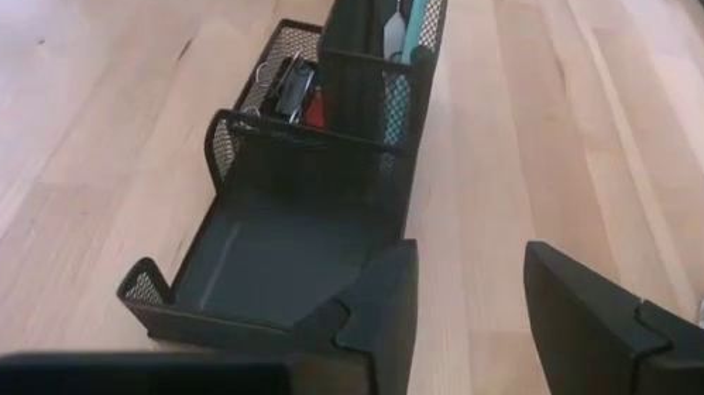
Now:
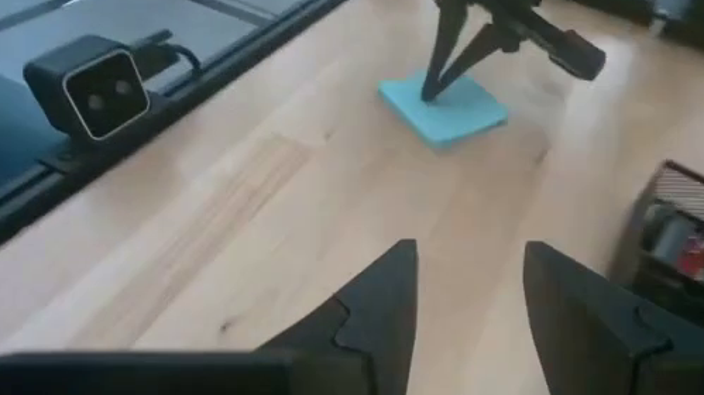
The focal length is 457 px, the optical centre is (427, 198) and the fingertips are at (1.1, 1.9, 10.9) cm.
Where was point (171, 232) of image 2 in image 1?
out of view
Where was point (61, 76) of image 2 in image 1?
out of view
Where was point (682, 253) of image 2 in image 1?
[303, 105]
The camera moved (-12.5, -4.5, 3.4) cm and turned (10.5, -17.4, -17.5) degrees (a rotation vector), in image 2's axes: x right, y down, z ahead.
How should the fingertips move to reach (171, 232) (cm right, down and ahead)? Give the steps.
Same point in image 1: out of view, so can't triangulate
Estimated depth ≈ 24.3 cm
Right of the camera ≈ -13.8 cm
Down from the camera ≈ 1.8 cm
Offset = (right, down, depth) − fingertips = (-13.8, 1.8, 24.3) − (1.1, 1.9, 10.9) = (-14.9, -0.1, 13.4) cm
Would closing now pinch that exact spot? no
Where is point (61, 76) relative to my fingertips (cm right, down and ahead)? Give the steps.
Same point in image 1: out of view, so can't triangulate
Estimated depth ≈ 22.8 cm
Right of the camera ≈ -18.6 cm
Down from the camera ≈ -6.1 cm
Offset = (right, down, depth) − fingertips = (-18.6, -6.1, 22.8) − (1.1, 1.9, 10.9) = (-19.7, -8.0, 11.9) cm
Would closing now pinch that exact spot? no
